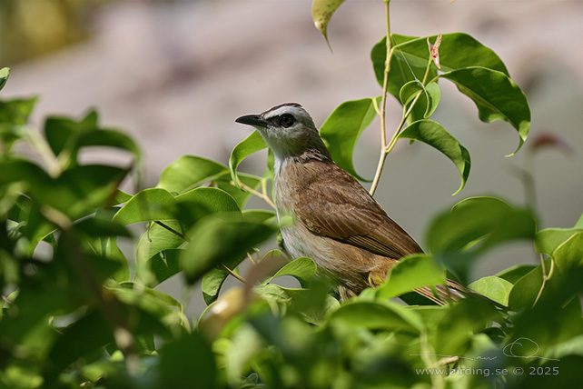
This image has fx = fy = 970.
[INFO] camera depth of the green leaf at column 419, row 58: 50cm.
